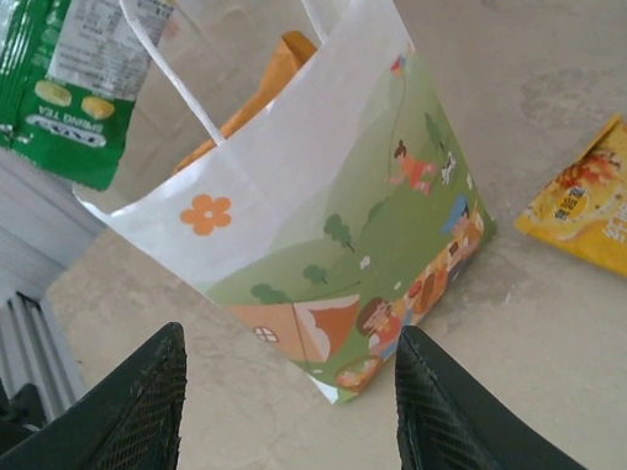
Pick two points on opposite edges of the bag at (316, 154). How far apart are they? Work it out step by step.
Physical span ≈ 28.8 cm
Opposite edges: (170, 39), (462, 269)
Apparent span = sqrt((462 - 170)^2 + (269 - 39)^2) = 372 px
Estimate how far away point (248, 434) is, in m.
0.419
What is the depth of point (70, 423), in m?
0.066
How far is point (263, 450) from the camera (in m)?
0.403
